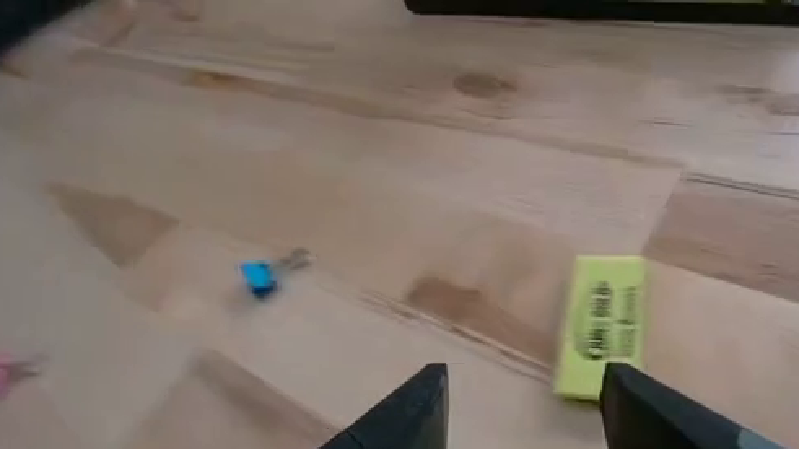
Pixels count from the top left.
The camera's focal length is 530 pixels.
Input: How far is the tiny yellow block in front of your fingers, counting only the direction they point?
Output: 4.0 centimetres.
Input: For alignment with the tiny yellow block, what lateral step should the arm take?
Output: Right by 2.4 centimetres.
